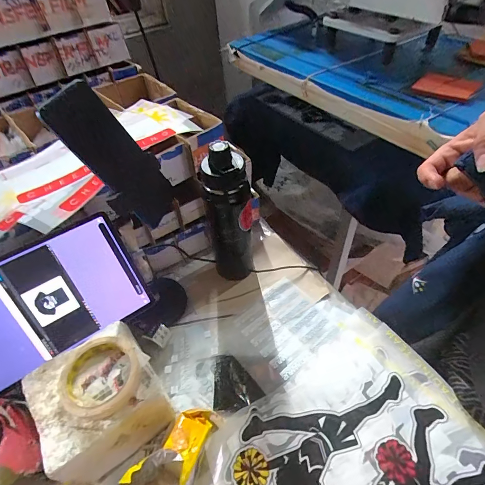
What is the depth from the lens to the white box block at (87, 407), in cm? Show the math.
Edge pixels: (44, 472), (169, 398)
Real span across the view ~ 19.9 cm
Span in pixels = sqrt((169 - 44)**2 + (472 - 398)**2) = 145 px
Focal length ~ 310 px
Depth = focal length * real span / span in pixels = 310 * 19.9 / 145 = 42.5 cm
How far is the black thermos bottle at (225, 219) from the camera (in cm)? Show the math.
Edge pixels: (217, 140), (245, 278)
Real span across the view ~ 24.3 cm
Span in pixels = sqrt((245 - 217)**2 + (278 - 140)**2) = 141 px
Depth = focal length * real span / span in pixels = 310 * 24.3 / 141 = 53.4 cm
